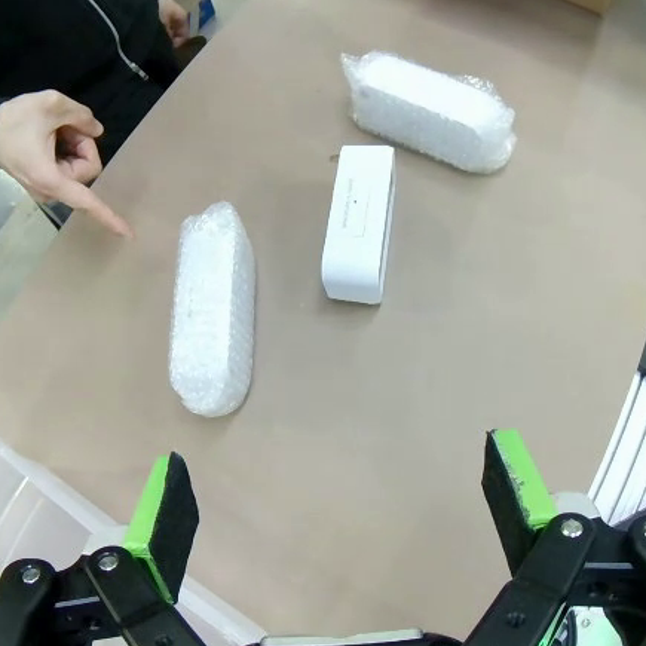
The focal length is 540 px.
<question>Teleop here, how wide is the bare clock at pixel <360, 220> so I can set the jaws?
A: 3cm B: 9cm C: 5cm D: 2cm</question>
<answer>C: 5cm</answer>
<question>Next: overall length of the bare clock at pixel <360, 220>.
A: 8cm B: 5cm C: 23cm D: 14cm</question>
<answer>D: 14cm</answer>
<question>I want to know how far the wrapped clock at pixel <213, 311> is from the camera.
A: 18cm B: 28cm C: 42cm D: 63cm</question>
<answer>C: 42cm</answer>
<question>Taking depth into account, what's the distance between the wrapped clock at pixel <213, 311> and the bare clock at pixel <360, 220>?
A: 14cm B: 8cm</question>
<answer>A: 14cm</answer>
